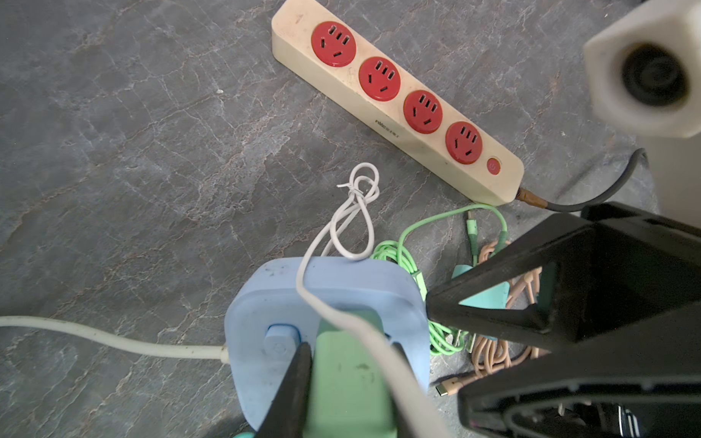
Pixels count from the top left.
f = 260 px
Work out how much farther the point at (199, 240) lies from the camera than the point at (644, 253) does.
The gap is 97 millimetres.

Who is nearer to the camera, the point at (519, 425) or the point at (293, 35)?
The point at (519, 425) is nearer.

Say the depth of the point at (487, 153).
About 227 millimetres.

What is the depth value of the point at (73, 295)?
Roughly 168 millimetres from the viewpoint.

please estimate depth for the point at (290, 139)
215 millimetres, roughly.

